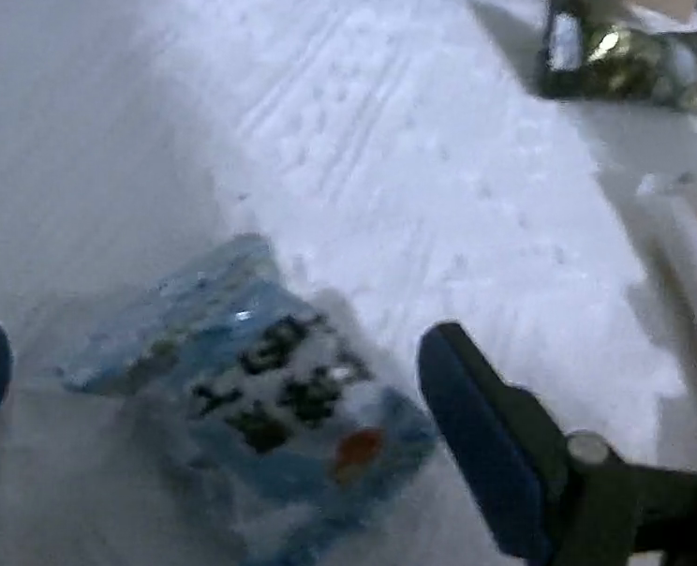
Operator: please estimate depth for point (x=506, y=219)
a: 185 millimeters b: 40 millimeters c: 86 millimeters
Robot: a
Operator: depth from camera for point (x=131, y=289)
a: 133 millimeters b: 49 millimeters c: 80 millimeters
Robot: a
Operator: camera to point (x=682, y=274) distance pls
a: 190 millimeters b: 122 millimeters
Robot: a
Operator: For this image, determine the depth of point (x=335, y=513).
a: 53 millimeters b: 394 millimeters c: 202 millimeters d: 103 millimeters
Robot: d
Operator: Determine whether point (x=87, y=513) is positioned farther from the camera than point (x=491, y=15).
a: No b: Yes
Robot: a
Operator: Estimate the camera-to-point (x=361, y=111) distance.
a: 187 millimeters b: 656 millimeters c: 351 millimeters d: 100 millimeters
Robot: a
